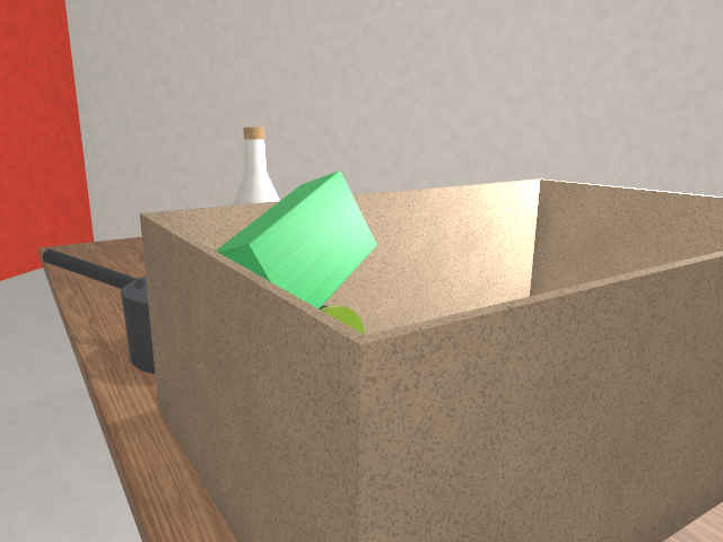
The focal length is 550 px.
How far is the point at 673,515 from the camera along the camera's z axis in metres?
0.433

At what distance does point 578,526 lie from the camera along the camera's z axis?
358 millimetres

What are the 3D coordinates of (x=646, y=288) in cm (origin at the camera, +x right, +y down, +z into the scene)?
(16.8, 1.0, 33.8)

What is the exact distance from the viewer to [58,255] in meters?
0.792

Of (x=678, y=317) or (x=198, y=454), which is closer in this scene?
(x=678, y=317)

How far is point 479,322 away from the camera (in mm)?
263

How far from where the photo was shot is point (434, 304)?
2.605 ft

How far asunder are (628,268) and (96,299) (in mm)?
862

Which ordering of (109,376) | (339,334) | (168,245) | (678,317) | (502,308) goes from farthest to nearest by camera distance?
(109,376)
(168,245)
(678,317)
(502,308)
(339,334)

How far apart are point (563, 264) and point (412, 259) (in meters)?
0.250

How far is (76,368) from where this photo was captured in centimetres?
236.3

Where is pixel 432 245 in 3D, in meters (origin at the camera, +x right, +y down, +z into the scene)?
(0.096, -0.035, 0.767)

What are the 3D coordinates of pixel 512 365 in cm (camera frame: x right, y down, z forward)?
(7.6, 4.7, 28.4)

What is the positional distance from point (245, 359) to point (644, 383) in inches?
9.93

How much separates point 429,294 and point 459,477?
20.14 inches

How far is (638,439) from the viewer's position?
0.375 meters

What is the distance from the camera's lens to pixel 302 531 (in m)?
0.304

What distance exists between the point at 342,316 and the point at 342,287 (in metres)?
0.196

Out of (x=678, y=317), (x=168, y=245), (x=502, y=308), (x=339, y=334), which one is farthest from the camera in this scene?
(x=168, y=245)

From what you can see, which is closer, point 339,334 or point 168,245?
point 339,334

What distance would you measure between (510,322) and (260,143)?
0.588 metres

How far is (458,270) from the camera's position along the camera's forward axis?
0.805 metres

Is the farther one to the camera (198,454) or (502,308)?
(198,454)
